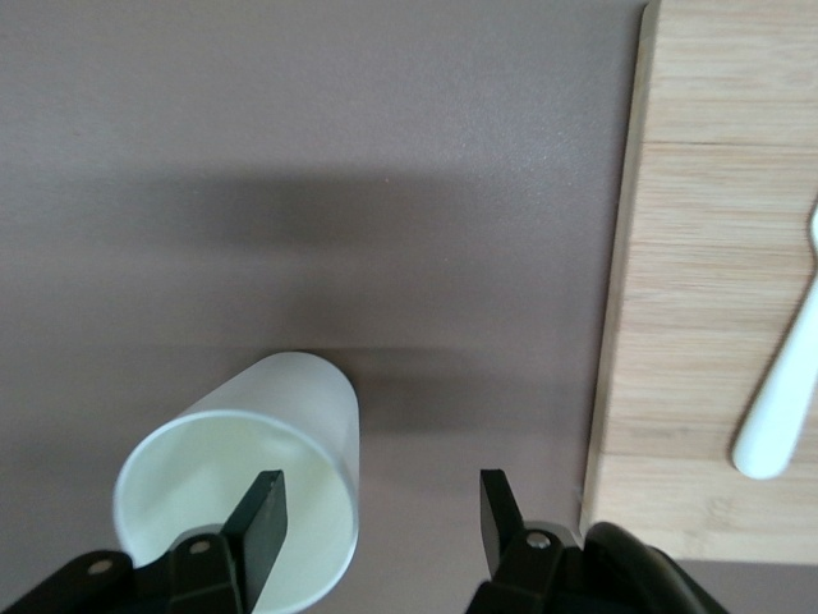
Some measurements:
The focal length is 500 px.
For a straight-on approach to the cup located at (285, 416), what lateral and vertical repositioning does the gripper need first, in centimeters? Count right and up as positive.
-2.7, 2.9
